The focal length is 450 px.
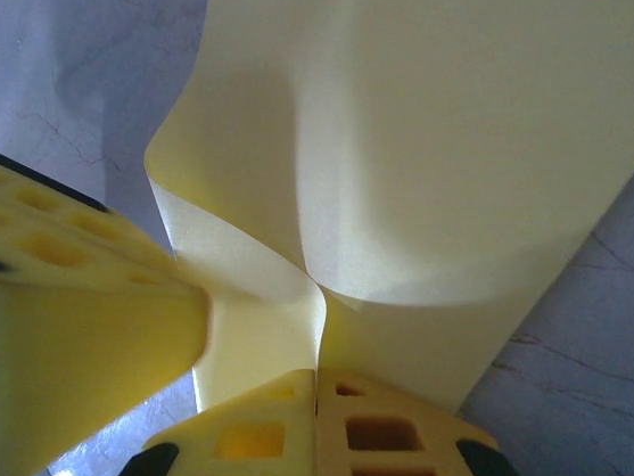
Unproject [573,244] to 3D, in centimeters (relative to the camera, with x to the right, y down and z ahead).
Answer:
(3.7, 0.1, 6.5)

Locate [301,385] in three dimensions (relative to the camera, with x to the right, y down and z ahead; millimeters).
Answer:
(-3, 27, 82)

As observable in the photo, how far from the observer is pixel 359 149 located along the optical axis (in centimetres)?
8.5

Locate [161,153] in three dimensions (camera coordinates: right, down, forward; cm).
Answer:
(-4.5, -2.5, 12.7)

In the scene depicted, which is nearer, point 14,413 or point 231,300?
point 14,413

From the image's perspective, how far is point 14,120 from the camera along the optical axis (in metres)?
0.200

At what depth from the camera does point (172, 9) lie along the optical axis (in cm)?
12.0

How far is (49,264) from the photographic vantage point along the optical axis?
68 millimetres

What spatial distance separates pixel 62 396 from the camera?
66 millimetres

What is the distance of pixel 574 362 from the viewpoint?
0.066 m

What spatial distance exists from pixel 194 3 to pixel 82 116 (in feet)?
0.232

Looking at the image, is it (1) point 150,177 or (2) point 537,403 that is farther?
(1) point 150,177

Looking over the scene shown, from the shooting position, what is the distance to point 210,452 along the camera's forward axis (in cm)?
6.3

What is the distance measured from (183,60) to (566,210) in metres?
0.100

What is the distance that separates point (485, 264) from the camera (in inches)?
2.85

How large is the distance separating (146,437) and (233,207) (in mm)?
90

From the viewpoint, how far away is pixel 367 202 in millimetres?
85

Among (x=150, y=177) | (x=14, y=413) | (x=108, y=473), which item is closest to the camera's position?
(x=14, y=413)

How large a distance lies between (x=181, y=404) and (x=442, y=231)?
0.097 meters

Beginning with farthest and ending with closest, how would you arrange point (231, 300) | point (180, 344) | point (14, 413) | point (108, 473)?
1. point (108, 473)
2. point (231, 300)
3. point (180, 344)
4. point (14, 413)

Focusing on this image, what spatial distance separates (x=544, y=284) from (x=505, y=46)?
0.037 meters

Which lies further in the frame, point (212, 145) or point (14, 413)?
point (212, 145)

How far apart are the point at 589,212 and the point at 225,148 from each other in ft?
0.257
